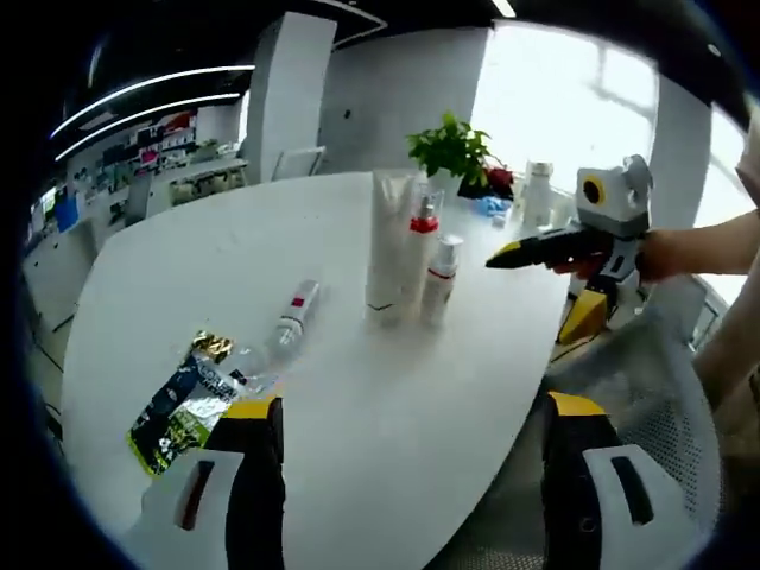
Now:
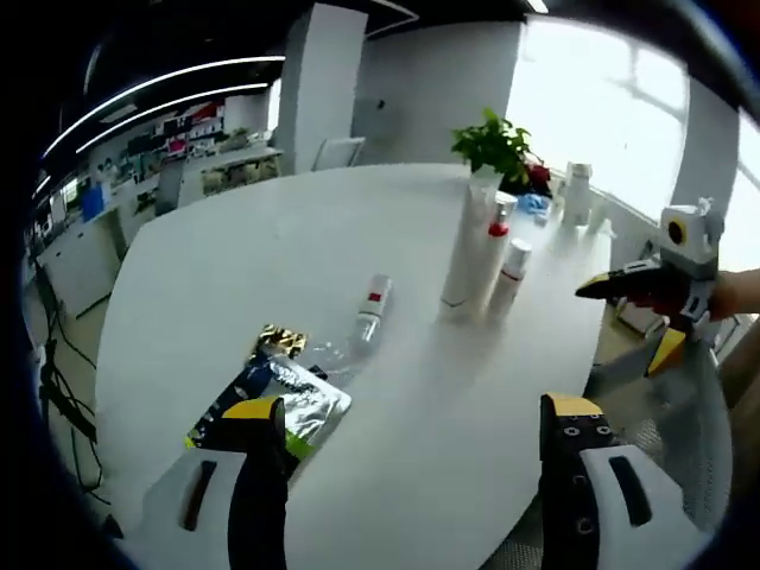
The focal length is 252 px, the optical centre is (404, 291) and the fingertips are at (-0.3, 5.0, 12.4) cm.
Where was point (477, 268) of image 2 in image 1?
[404, 269]
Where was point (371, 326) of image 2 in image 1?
[290, 331]
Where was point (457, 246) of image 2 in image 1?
[375, 245]
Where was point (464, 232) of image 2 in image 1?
[380, 228]
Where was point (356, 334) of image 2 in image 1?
[275, 339]
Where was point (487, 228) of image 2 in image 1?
[409, 223]
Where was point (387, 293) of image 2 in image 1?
[312, 298]
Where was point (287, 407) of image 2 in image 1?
[208, 410]
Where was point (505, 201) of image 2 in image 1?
[430, 194]
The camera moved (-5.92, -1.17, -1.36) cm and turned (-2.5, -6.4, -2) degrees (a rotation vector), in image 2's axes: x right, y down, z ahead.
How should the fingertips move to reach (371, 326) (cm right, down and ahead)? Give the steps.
In image 1: (290, 331)
Lens distortion: too large to triangulate
Depth ≈ 27.7 cm
Right of the camera ≈ -3.8 cm
Down from the camera ≈ 3.9 cm
From the fingertips = (right, down, depth) - fingertips = (-3.8, 3.9, 27.7) - (-0.3, 5.0, 12.4) = (-3.5, -1.1, 15.3) cm
Between the fingers? no
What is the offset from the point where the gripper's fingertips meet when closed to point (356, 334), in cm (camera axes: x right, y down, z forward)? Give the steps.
In image 1: (275, 339)
Lens distortion: too large to triangulate
Depth ≈ 26.9 cm
Right of the camera ≈ -5.3 cm
Down from the camera ≈ 4.7 cm
From the fingertips = (right, down, depth) - fingertips = (-5.3, 4.7, 26.9) - (-0.3, 5.0, 12.4) = (-5.0, -0.3, 14.5) cm
Between the fingers? no
